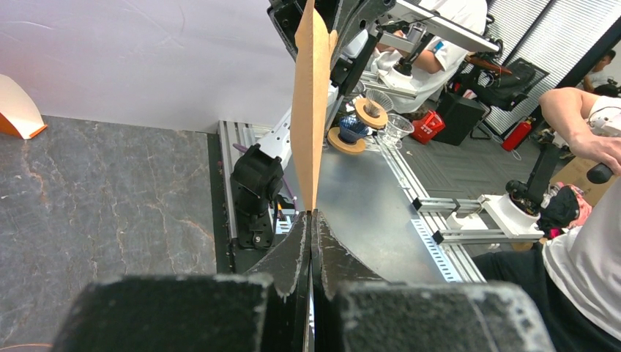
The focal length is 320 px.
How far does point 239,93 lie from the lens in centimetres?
80.8

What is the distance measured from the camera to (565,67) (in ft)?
11.123

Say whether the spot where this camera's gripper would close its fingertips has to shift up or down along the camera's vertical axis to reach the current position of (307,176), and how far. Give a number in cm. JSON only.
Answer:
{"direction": "up", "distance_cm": 1.9}

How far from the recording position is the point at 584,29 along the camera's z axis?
3252 mm

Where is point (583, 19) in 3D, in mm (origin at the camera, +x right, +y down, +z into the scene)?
(2788, -1637, 3267)

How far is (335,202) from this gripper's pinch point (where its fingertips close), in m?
0.633

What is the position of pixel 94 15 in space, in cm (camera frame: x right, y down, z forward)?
(-43.0, -31.4, 60.8)

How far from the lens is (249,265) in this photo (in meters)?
0.573

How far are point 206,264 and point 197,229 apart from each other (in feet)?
0.251

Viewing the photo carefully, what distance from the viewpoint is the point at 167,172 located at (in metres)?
0.664

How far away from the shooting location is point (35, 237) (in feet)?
1.572

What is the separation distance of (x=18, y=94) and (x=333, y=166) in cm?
68.1

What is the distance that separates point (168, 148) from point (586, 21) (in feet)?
14.153

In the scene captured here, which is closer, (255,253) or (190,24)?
(255,253)

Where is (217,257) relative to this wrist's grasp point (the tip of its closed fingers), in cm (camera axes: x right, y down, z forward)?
(-17.4, 12.7, 41.6)

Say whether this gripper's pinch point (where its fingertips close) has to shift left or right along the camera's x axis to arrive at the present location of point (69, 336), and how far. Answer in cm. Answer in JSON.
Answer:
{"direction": "left", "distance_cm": 2.2}

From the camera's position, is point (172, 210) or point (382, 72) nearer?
point (172, 210)

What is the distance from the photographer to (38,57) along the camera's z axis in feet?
2.071

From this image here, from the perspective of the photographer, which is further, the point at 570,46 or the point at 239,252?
the point at 570,46

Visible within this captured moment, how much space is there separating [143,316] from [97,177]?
68.7cm

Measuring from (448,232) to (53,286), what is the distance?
798 mm

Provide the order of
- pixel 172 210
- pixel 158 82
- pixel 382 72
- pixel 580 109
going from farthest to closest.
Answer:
pixel 382 72
pixel 580 109
pixel 158 82
pixel 172 210

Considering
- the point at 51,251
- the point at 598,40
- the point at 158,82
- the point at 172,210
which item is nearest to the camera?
the point at 51,251

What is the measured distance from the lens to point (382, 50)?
145.0 cm

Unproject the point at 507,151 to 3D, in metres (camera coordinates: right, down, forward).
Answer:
(2.323, -0.305, 3.810)

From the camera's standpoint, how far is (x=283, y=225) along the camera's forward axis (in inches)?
26.46

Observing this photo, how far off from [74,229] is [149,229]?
0.109 metres
